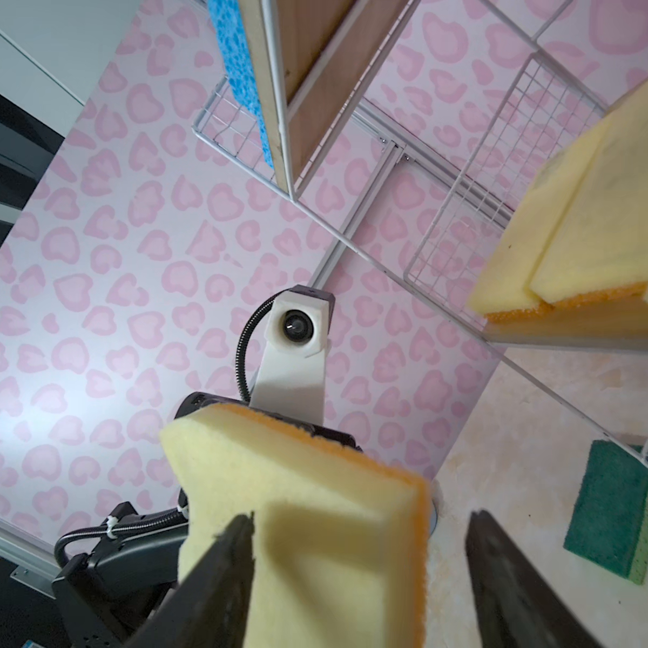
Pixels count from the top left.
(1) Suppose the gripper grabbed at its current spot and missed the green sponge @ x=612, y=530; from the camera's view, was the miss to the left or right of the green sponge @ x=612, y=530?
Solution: Left
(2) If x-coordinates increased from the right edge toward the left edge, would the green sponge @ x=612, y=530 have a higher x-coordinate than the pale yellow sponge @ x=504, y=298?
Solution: No
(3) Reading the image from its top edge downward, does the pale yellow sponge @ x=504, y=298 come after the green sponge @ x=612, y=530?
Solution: No
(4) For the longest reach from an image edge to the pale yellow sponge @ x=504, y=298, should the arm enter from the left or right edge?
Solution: Left
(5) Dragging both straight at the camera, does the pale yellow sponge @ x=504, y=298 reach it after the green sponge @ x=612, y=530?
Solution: No
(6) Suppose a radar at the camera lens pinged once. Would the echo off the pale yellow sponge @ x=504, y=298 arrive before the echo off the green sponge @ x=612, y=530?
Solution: Yes
